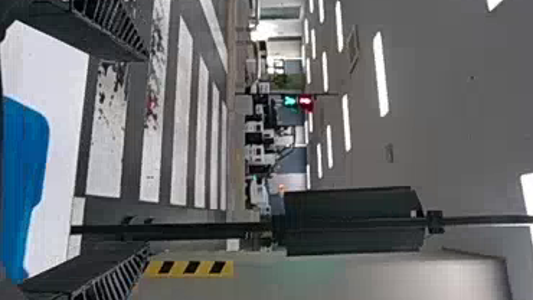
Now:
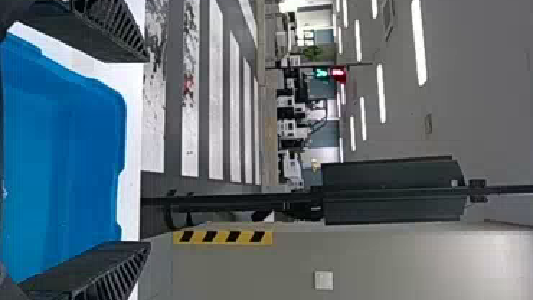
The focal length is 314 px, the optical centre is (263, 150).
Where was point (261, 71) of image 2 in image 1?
[230, 96]
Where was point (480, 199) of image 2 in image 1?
[437, 230]
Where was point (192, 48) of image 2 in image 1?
[158, 69]
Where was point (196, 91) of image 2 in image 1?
[160, 113]
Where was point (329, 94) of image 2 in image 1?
[297, 121]
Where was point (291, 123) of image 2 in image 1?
[259, 148]
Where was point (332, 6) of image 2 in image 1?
[301, 38]
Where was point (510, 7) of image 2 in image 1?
[460, 50]
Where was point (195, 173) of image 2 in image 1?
[155, 199]
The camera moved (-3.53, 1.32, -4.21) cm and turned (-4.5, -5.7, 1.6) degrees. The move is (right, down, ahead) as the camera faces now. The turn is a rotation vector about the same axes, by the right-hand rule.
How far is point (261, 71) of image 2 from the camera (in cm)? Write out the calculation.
Same point in image 1: (230, 96)
Lens distortion: small
Corrected for the turn = (230, 96) rotated by (4.5, 5.7, -1.6) degrees = (259, 71)
Disparity in x = 259 − 261 = -2 px, too small to triangulate
Depth by eye ≈ 693.3 cm
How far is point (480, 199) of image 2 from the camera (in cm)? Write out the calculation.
Same point in image 1: (437, 230)
Lens distortion: small
Corrected for the turn = (437, 230) rotated by (4.5, 5.7, -1.6) degrees = (479, 203)
Disparity in y = 203 − 199 = 4 px, too small to triangulate
Depth by eye ≈ 149.2 cm
